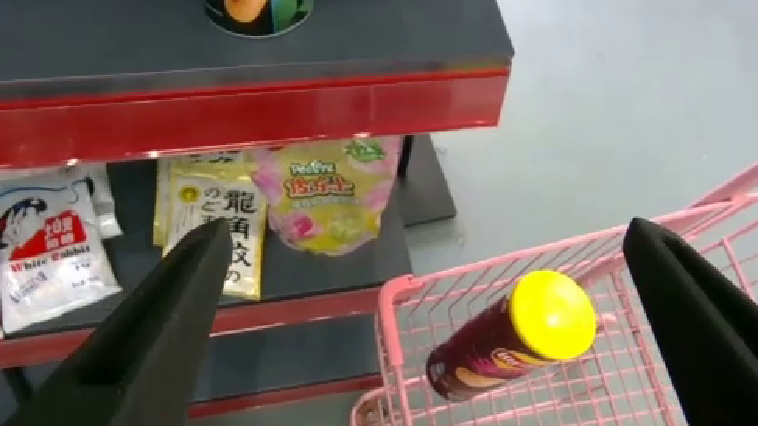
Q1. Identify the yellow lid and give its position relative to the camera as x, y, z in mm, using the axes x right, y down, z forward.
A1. (119, 40, 374)

